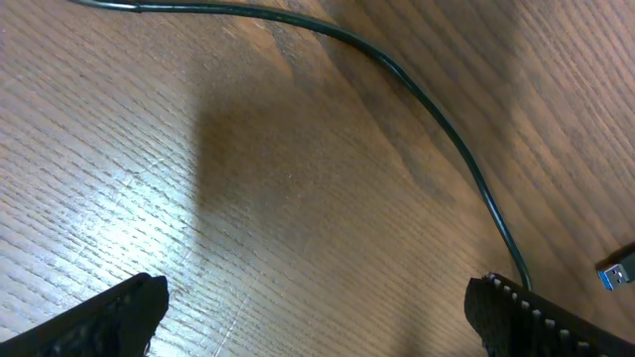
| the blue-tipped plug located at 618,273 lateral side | right |
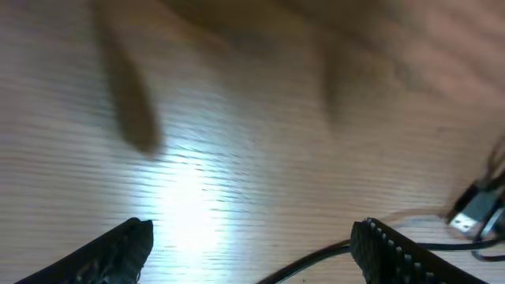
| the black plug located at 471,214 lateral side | right |
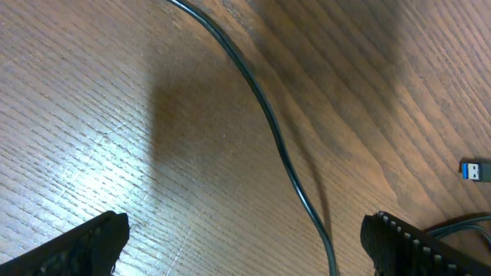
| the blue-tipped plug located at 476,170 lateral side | right |
